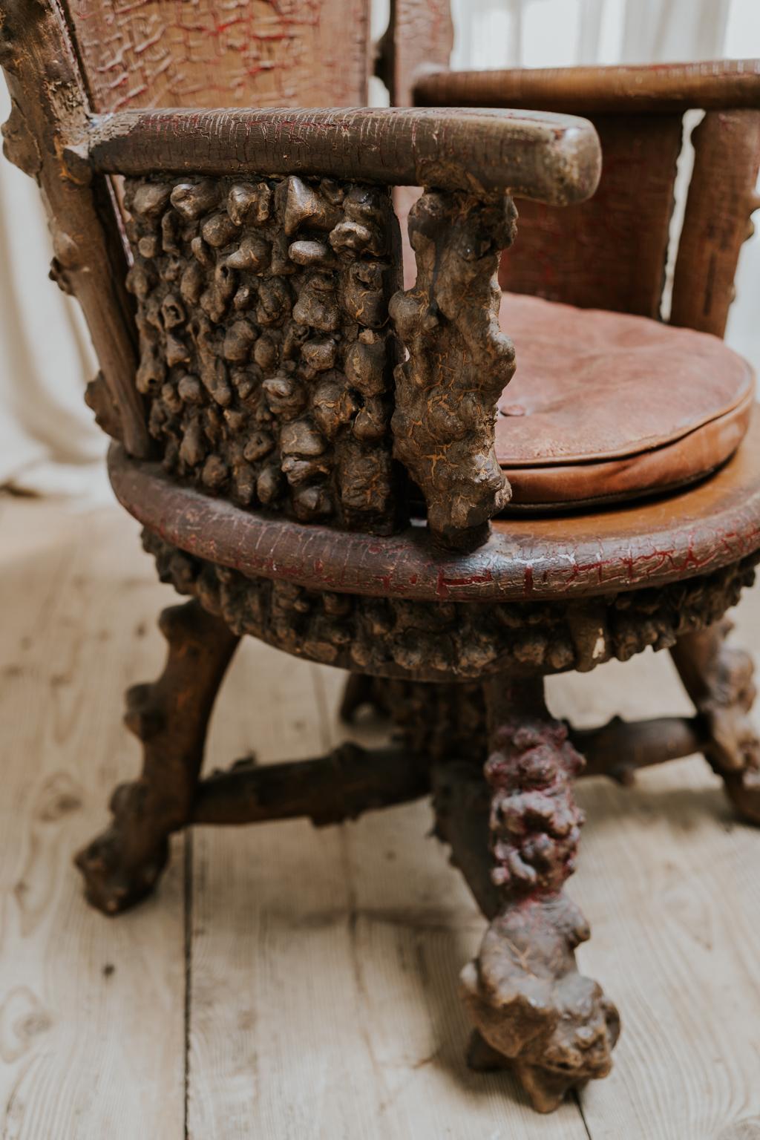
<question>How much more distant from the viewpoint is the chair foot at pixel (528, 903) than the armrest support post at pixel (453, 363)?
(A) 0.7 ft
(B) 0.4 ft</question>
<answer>(A)</answer>
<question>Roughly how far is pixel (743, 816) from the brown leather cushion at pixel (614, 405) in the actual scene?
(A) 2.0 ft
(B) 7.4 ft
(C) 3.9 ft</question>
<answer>(A)</answer>
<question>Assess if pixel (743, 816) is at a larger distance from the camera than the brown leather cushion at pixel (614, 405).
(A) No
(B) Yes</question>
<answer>(B)</answer>
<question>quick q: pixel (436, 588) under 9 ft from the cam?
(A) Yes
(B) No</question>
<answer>(A)</answer>
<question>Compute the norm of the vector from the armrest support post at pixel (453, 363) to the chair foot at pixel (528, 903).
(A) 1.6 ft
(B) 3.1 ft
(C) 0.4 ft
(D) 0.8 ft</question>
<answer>(A)</answer>
